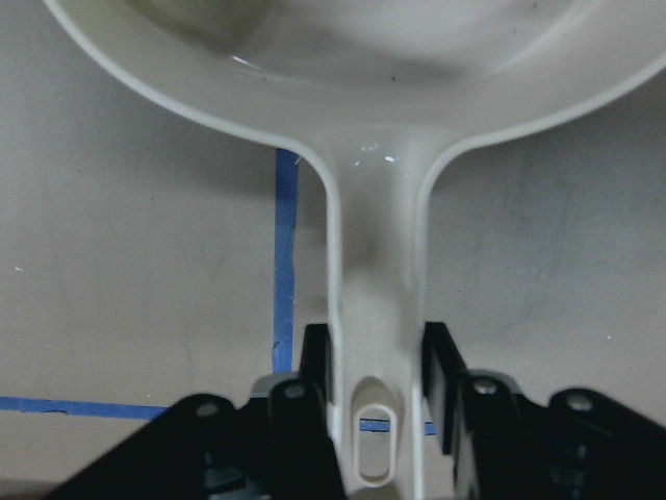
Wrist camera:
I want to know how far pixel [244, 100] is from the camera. 172 mm from the camera.
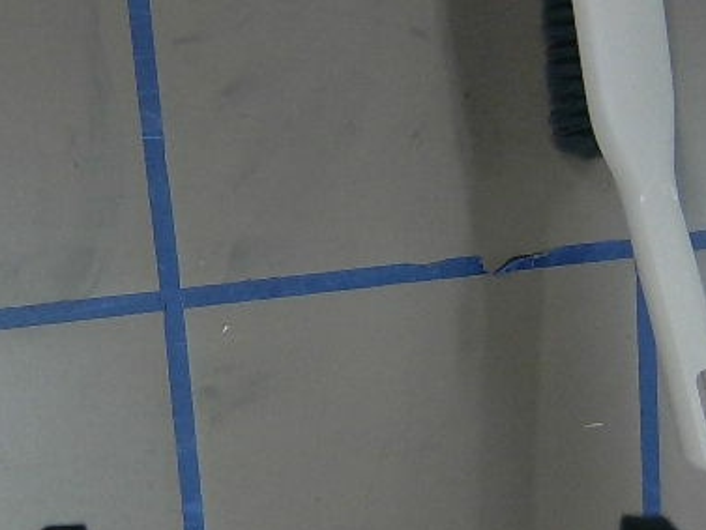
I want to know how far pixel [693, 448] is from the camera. 375 mm from the camera.
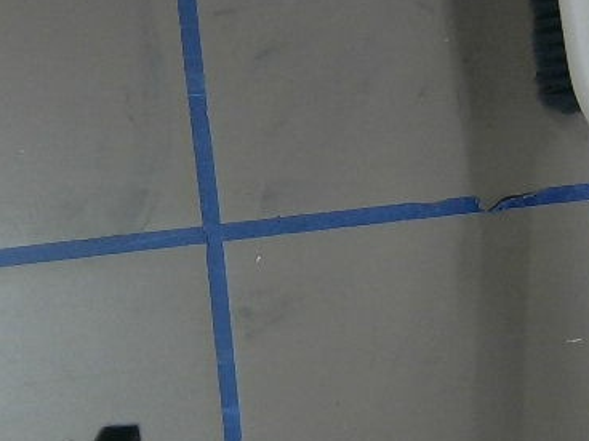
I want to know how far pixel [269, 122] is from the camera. 402 mm from the camera.
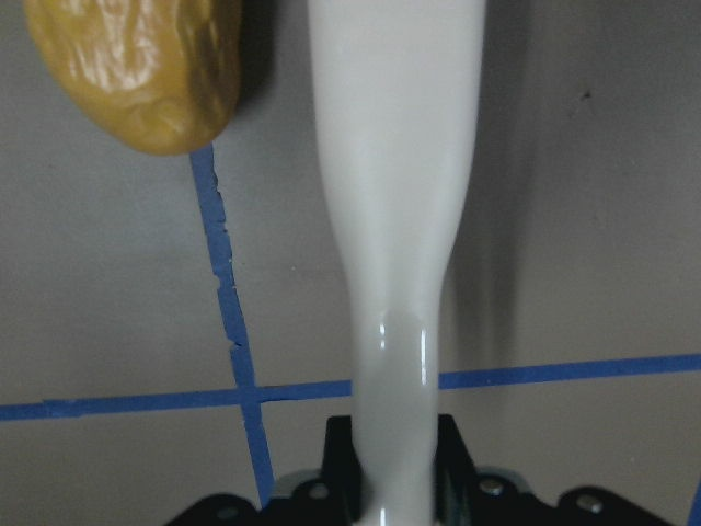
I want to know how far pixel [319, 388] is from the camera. 247 mm from the camera.
